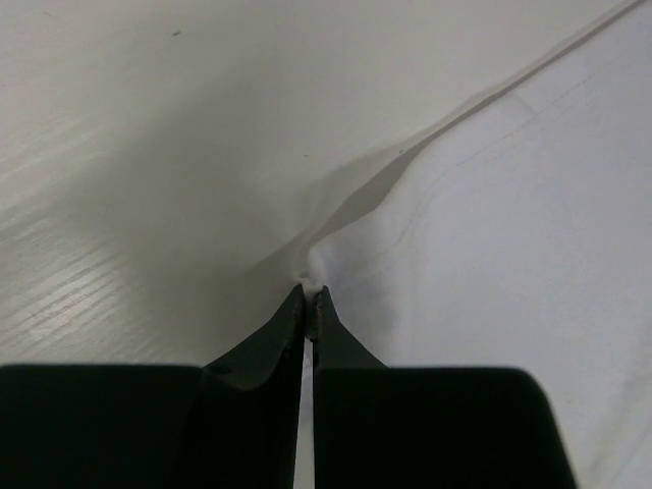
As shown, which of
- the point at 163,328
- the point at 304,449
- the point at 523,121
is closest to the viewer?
the point at 304,449

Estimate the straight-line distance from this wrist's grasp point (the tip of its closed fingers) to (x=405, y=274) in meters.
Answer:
0.041

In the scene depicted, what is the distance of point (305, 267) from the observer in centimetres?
14.9

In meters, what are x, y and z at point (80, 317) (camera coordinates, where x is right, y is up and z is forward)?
(-0.079, -0.022, 0.128)

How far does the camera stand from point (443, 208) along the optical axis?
162mm

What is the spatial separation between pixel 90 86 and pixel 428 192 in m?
0.121

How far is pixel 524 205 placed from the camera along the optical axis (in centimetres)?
17.5

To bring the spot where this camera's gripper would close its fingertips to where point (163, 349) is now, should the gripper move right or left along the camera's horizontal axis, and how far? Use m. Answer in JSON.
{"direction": "left", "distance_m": 0.051}

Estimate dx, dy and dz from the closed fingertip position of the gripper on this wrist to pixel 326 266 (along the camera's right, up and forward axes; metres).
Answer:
(0.006, 0.010, 0.002)

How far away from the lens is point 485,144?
162 millimetres

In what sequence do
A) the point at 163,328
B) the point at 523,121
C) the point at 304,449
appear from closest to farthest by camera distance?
the point at 304,449
the point at 163,328
the point at 523,121

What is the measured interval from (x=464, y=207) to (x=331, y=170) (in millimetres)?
60

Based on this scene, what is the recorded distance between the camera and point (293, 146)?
0.455ft

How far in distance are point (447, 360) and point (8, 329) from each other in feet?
0.540

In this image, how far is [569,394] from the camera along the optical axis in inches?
8.20

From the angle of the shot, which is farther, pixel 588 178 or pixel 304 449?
pixel 588 178

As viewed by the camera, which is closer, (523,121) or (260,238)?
(260,238)

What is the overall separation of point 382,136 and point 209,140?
2.44 inches

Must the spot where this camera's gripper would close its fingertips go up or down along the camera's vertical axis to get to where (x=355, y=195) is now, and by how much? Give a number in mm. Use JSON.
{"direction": "up", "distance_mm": 36}

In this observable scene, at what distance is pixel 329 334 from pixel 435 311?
8.8 cm

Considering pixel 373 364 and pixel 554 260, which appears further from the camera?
pixel 554 260

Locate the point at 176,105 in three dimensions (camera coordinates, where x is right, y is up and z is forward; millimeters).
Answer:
(-47, 45, 125)

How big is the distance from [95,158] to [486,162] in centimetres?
14.3

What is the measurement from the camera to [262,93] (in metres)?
0.132

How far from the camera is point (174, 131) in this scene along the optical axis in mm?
126

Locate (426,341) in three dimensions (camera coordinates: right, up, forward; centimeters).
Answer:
(4.3, -4.0, 17.3)

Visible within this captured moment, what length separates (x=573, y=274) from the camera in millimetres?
192
